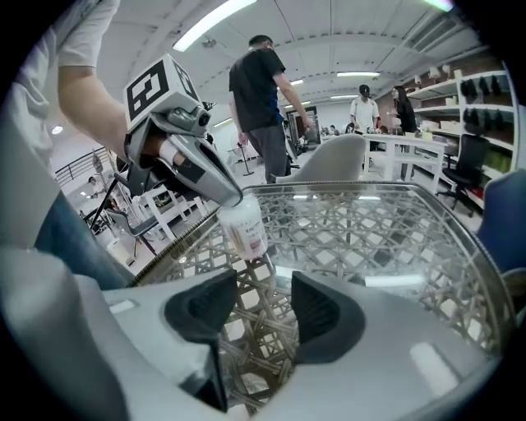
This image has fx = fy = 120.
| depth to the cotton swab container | 15.0 cm |
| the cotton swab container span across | 5.0 cm |
